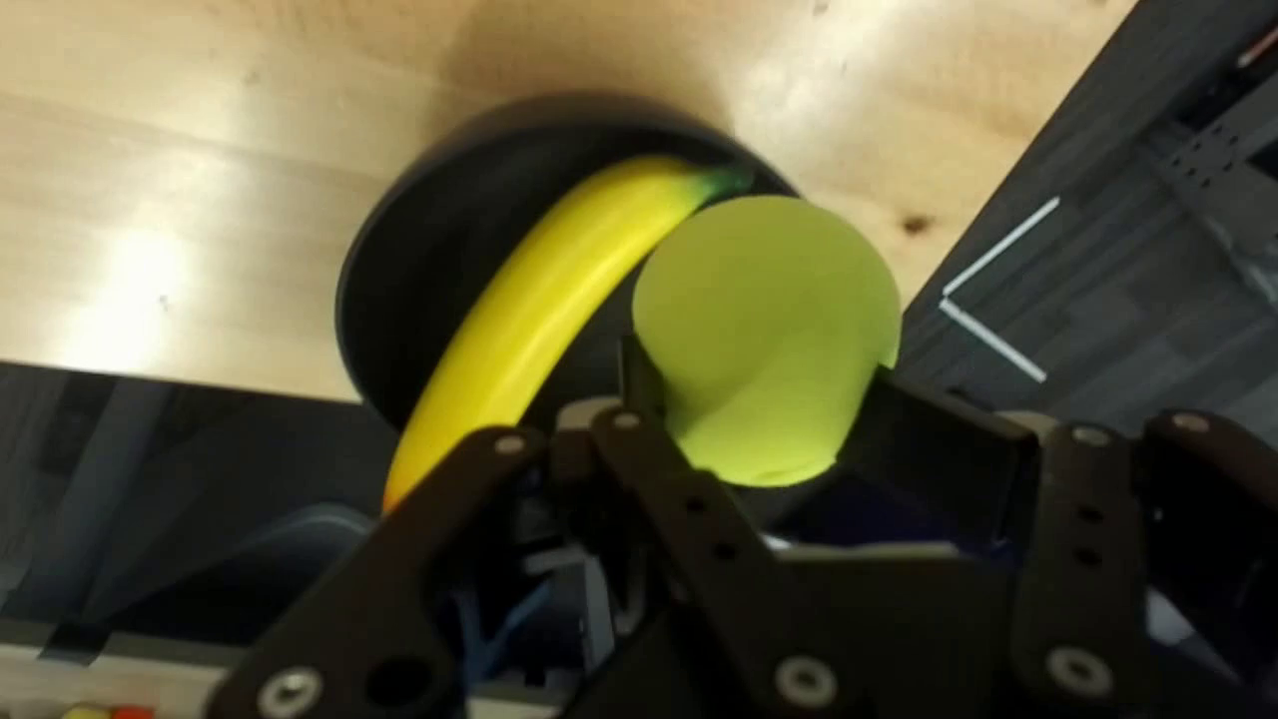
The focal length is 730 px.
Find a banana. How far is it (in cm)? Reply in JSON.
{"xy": [614, 216], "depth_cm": 24.7}
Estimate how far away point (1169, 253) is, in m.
1.382
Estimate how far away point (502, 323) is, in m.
0.244
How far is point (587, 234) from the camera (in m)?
0.246
